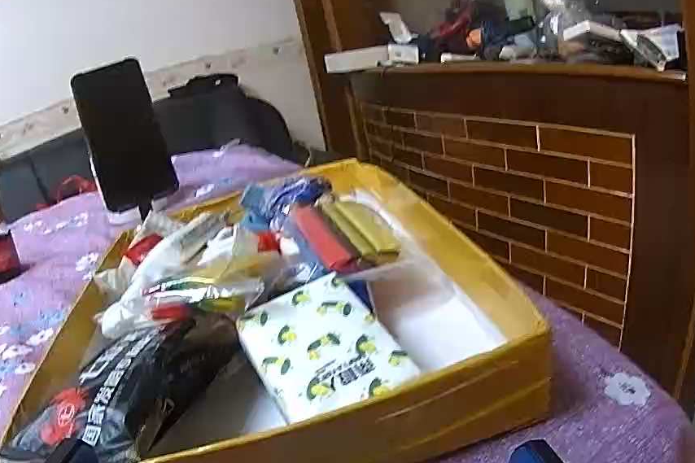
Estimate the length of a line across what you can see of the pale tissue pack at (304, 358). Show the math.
Physical span: about 5.4 cm
Edge pixels: (261, 380), (378, 321)
Span in pixels = sqrt((378 - 261)^2 + (380 - 321)^2) = 131 px
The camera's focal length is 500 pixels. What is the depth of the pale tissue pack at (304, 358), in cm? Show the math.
Depth = focal length * physical span / span in pixels = 500 * 5.4 / 131 = 20.6 cm
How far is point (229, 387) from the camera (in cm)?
24.9
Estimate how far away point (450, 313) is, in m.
0.255
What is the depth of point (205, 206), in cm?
44.5
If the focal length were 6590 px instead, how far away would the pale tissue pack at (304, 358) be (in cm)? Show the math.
Depth = focal length * physical span / span in pixels = 6590 * 5.4 / 131 = 271.6 cm
